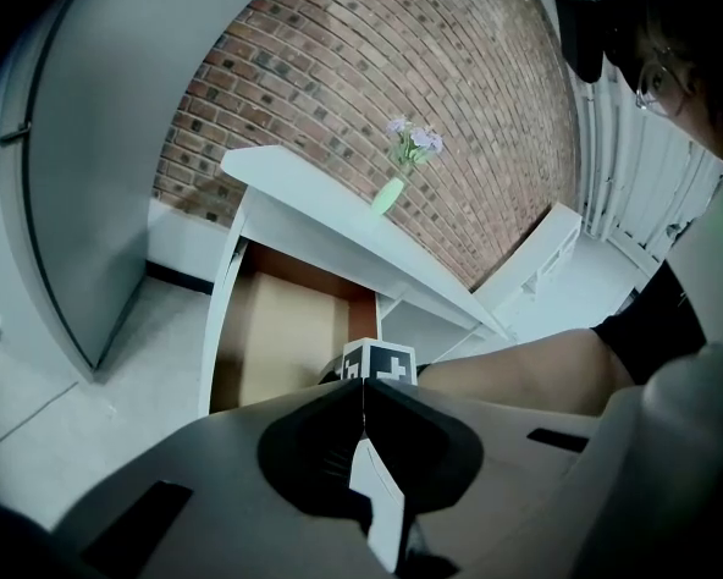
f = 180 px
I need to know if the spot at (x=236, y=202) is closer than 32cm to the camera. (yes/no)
no
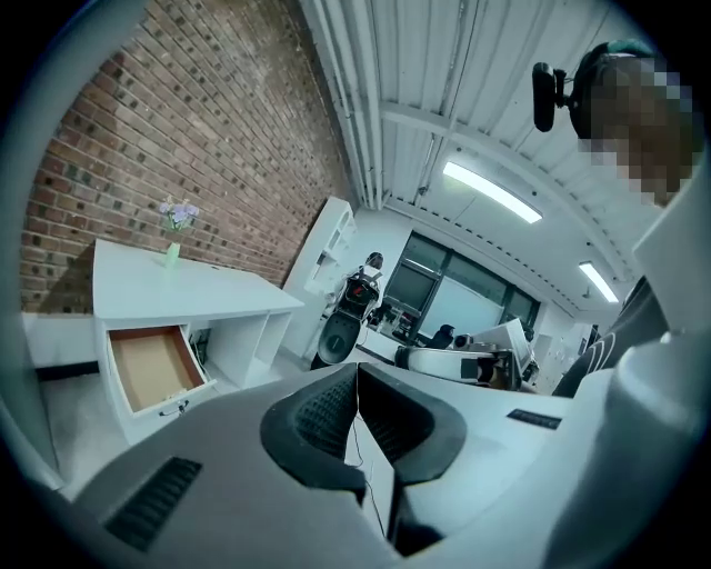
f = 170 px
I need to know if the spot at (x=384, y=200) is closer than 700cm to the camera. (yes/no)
yes
